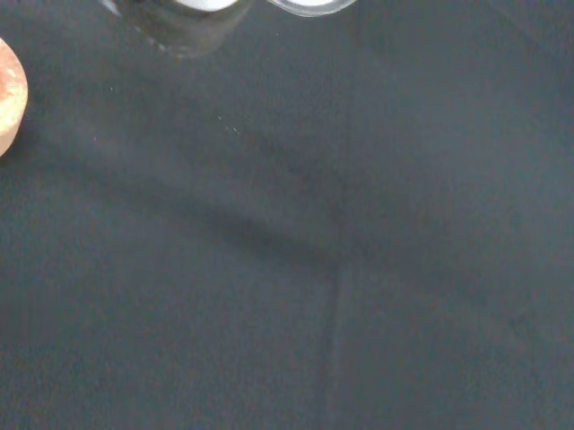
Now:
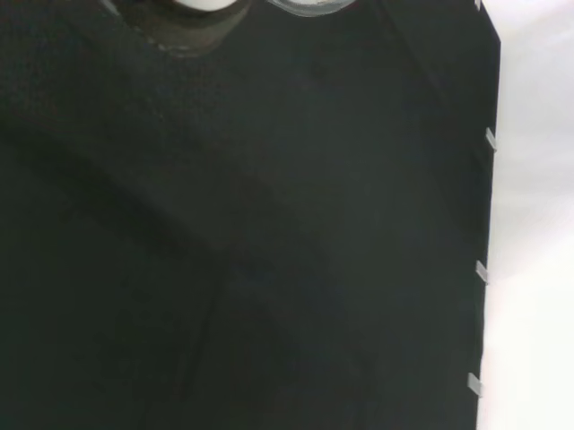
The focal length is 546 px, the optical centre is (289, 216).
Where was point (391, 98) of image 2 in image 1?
[474, 52]
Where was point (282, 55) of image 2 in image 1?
[341, 43]
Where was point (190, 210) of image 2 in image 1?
[286, 212]
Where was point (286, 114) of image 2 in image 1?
[361, 97]
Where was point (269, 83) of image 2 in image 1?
[335, 72]
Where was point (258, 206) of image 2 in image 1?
[355, 193]
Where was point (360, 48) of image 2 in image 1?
[425, 12]
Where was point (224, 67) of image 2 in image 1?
[285, 69]
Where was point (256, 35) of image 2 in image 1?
[309, 31]
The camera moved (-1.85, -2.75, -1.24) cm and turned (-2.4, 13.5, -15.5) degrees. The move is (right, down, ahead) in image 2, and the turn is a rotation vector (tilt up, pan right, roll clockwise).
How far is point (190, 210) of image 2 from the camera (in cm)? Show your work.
Match in image 1: (286, 212)
Lens distortion: small
Without the rotation = (286, 212) rotated by (2.4, -13.5, 15.5) degrees = (161, 170)
Parallax in y = 170 − 210 = -40 px
Pixels from centre = 170 − 216 = -46 px
Depth = (focal length × move down − pixels from centre × move ahead) ÷ parallax = (546 × (-2.75) − (-46) × (-1.24)) ÷ (-40) = (-1501.5 − 57.04) ÷ (-40) = -1558.54 ÷ (-40) = 39.0 cm
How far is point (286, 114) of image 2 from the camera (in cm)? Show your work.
Match in image 1: (361, 97)
Lens distortion: small
Without the rotation = (361, 97) rotated by (2.4, -13.5, 15.5) degrees = (266, 81)
Parallax in y = 81 − 114 = -33 px
Pixels from centre = 81 − 216 = -135 px
Depth = (focal length × move down − pixels from centre × move ahead) ÷ parallax = (546 × (-2.75) − (-135) × (-1.24)) ÷ (-33) = (-1501.5 − 167.4) ÷ (-33) = -1668.9 ÷ (-33) = 50.6 cm
